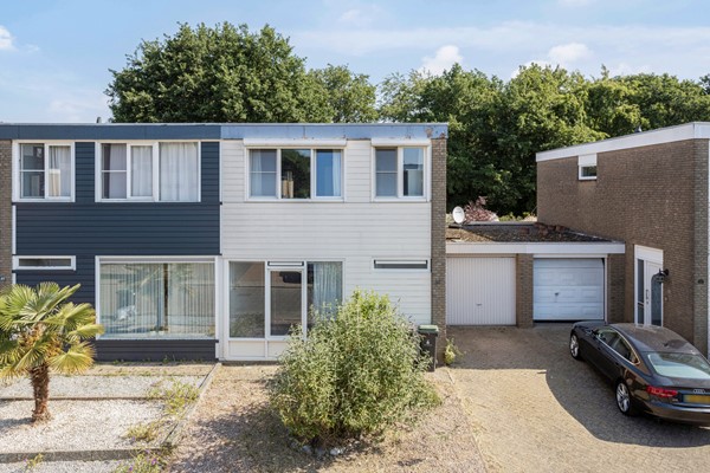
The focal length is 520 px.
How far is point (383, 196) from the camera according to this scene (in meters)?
13.2

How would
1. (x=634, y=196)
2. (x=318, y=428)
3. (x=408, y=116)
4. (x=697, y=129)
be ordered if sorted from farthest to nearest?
1. (x=408, y=116)
2. (x=634, y=196)
3. (x=697, y=129)
4. (x=318, y=428)

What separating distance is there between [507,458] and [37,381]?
841 cm

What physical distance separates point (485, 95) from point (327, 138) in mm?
27880

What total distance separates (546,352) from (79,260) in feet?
41.2

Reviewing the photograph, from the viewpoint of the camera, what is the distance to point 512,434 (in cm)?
964

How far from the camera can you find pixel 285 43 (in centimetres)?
3416

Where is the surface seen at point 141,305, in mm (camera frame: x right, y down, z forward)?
(-5503, 1784, 13367)

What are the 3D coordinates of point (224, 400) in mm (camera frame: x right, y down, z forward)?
(-2707, 3393, 10742)

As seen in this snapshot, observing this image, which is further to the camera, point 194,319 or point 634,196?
point 634,196

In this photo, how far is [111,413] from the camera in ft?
33.0

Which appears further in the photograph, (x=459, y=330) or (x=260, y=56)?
(x=260, y=56)

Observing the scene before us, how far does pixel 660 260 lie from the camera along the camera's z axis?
1448cm

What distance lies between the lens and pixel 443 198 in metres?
13.0

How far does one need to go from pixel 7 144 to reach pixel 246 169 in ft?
19.4

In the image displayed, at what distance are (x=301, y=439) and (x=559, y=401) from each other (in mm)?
5754

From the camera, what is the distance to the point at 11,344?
8.93m

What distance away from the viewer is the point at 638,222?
1571 cm

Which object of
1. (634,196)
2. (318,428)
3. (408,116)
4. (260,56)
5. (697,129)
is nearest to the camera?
(318,428)

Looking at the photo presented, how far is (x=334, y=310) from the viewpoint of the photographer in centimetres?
1323

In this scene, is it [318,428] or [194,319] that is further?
[194,319]

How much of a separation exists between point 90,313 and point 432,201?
807cm

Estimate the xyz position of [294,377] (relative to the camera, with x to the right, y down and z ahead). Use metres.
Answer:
(-0.97, 2.24, 8.22)
